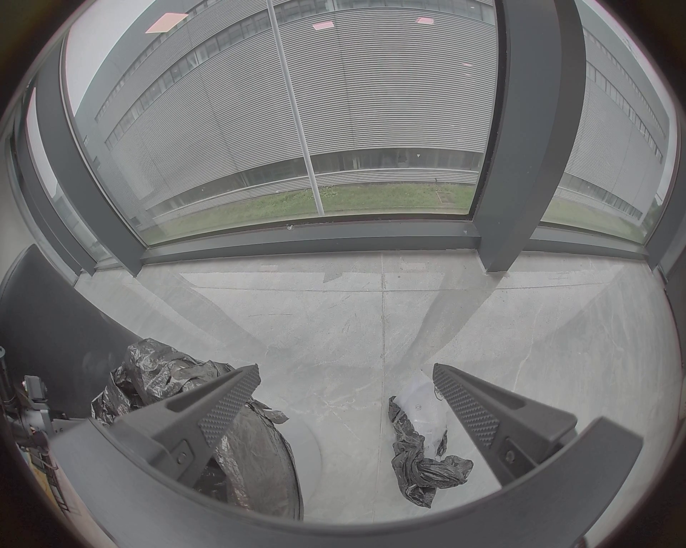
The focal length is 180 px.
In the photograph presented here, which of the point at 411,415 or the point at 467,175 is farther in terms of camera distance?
the point at 467,175

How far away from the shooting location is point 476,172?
328 mm

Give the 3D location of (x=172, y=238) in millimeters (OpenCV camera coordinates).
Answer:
(-729, -161, 624)

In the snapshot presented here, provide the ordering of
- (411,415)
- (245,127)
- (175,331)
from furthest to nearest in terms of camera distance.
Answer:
(175,331) > (245,127) > (411,415)

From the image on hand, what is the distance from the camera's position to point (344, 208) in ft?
1.522

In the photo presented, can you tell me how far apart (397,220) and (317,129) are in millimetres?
281

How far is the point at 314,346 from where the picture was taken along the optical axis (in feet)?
1.115

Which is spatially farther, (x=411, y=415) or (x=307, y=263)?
(x=307, y=263)

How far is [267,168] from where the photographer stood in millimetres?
397

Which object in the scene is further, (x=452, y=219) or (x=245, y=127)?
(x=452, y=219)

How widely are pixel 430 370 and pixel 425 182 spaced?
1.289 feet

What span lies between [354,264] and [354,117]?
0.317 m

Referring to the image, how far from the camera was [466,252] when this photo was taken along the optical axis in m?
0.402

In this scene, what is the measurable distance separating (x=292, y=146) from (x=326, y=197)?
14.7 cm

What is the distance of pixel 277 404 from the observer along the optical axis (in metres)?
0.285

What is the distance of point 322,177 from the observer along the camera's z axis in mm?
407

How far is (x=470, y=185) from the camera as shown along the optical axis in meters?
0.356

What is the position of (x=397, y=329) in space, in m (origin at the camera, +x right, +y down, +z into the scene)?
(0.106, 0.101, 0.335)

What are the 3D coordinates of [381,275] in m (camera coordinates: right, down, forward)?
(0.090, -0.001, 0.408)

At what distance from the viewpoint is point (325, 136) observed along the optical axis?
0.333 m

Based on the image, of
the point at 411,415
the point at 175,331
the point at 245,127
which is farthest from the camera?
the point at 175,331

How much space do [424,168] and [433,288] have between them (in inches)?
10.39

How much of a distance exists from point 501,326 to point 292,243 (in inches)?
20.20
